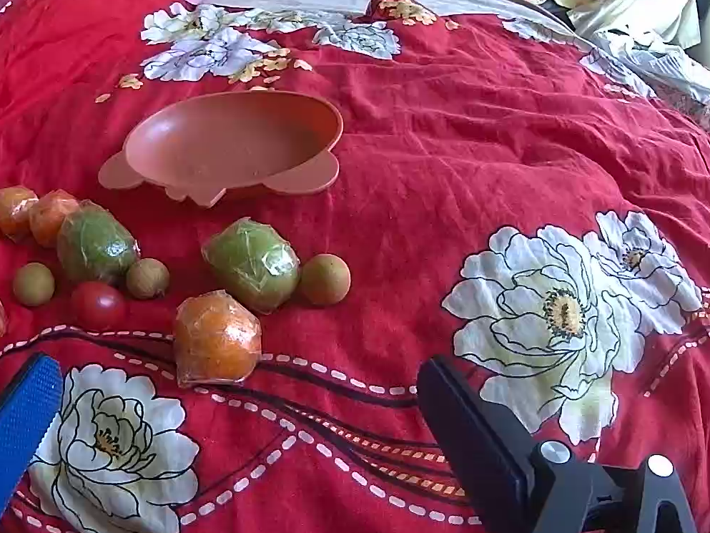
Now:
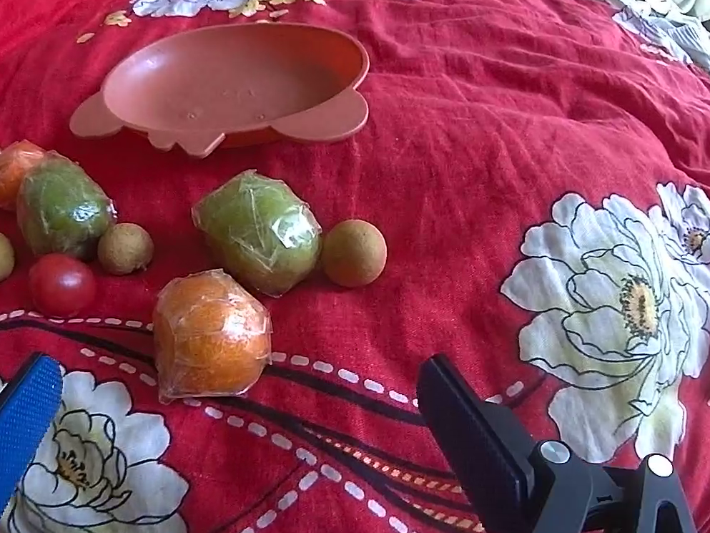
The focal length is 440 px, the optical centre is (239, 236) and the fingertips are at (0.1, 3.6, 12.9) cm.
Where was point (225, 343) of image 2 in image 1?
[227, 340]
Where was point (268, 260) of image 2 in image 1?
[259, 284]
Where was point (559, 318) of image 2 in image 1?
[488, 323]
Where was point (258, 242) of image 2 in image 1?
[251, 271]
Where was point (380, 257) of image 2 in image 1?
[344, 282]
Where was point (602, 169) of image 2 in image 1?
[539, 204]
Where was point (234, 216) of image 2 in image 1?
[233, 252]
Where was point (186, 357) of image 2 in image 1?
[198, 350]
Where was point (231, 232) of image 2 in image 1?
[231, 263]
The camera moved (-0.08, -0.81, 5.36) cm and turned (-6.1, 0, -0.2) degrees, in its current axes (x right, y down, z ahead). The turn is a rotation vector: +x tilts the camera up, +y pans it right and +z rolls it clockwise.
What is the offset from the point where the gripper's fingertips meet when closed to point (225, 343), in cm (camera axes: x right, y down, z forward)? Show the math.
Same point in image 1: (227, 340)
Lens distortion: small
Without the rotation = (227, 340) rotated by (6.1, 0, 0.2) degrees = (227, 292)
Shift in y = 292 - 343 = -51 px
Pixels from centre = 292 - 236 = 56 px
Depth = (focal length * move down - pixels from centre * move ahead) / shift = (440 * (-0.81) - 56 * 5.36) / (-51) = (-356.4 - 300.16) / (-51) = -656.56 / (-51) = 12.9 cm
Right of the camera = (x - centre x) * depth / focal length = (225 - 239) * 12.9 / 440 = -0.4 cm
Down from the camera = (y - centre y) * depth / focal length = (343 - 236) * 12.9 / 440 = 3.1 cm
Offset = (right, down, depth) - fingertips = (-0.4, 3.1, 12.9) - (0.1, 3.6, 12.9) = (-0.5, -0.5, 0.0) cm
Is that point where the fingertips would close? yes
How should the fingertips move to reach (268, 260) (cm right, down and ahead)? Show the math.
Same point in image 1: (259, 284)
Lens distortion: small
Without the rotation = (259, 284) rotated by (6.1, 0, 0.2) degrees = (259, 237)
Shift in y = 237 - 260 = -23 px
Pixels from centre = 237 - 236 = 1 px
Depth = (focal length * move down - pixels from centre * move ahead) / shift = (440 * (-0.81) - 1 * 5.36) / (-23) = (-356.4 - 5.36) / (-23) = -361.76 / (-23) = 15.7 cm
Right of the camera = (x - centre x) * depth / focal length = (268 - 239) * 15.7 / 440 = 1.0 cm
Down from the camera = (y - centre y) * depth / focal length = (260 - 236) * 15.7 / 440 = 0.9 cm
Offset = (right, down, depth) - fingertips = (1.0, 0.9, 15.7) - (0.1, 3.6, 12.9) = (0.9, -2.7, 2.8) cm
Is that point where the fingertips would close? no
